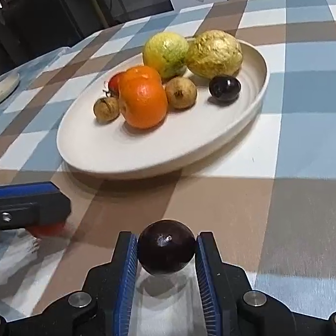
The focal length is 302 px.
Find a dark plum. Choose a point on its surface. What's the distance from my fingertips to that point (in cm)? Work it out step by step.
Where the fingertips would meet: pixel (167, 252), depth ≈ 12.9 cm
Dark plum: pixel (166, 247), depth ≈ 11.9 cm
Ahead = object depth - fingertip depth = 11.9 - 12.9 = -1.0 cm
Right of the fingertips ≈ 0.0 cm
Down from the fingertips ≈ -0.5 cm
Distance = sqrt(ahead^2 + right^2 + down^2) = sqrt((-1.0)^2 + 0.0^2 + (-0.5)^2) = 1.1 cm
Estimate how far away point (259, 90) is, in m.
0.249
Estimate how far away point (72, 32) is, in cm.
230.3
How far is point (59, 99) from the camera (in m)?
0.432
